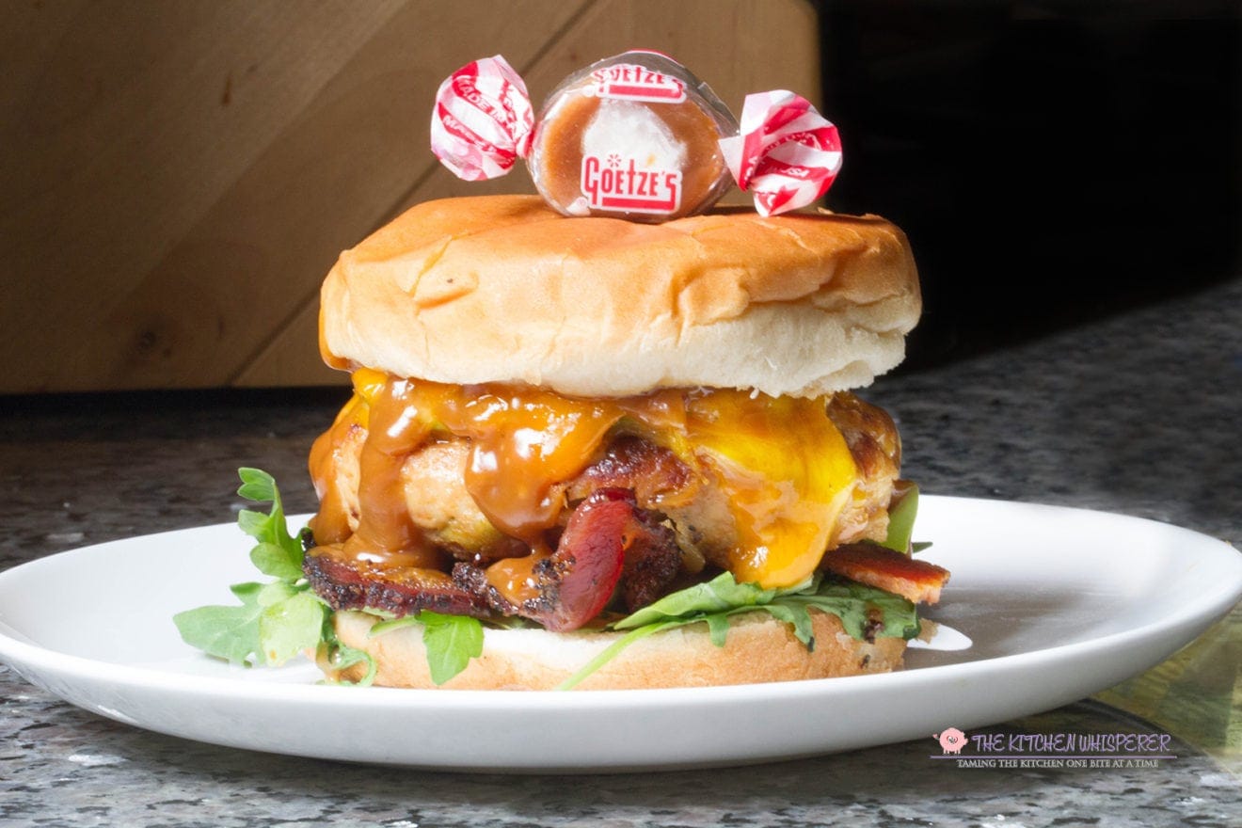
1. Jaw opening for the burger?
about 0.094 m
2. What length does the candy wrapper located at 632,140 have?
about 0.069 m
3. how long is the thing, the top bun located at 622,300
about 0.094 m
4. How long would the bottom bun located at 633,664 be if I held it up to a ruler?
about 0.092 m
